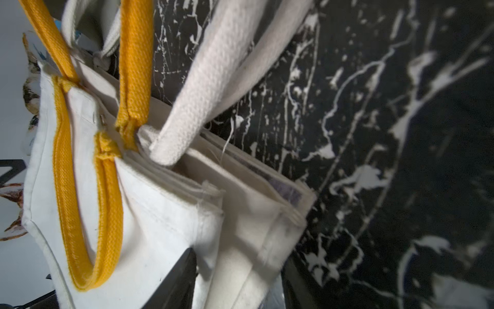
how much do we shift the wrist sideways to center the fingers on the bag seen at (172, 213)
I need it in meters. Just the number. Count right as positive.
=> -0.035
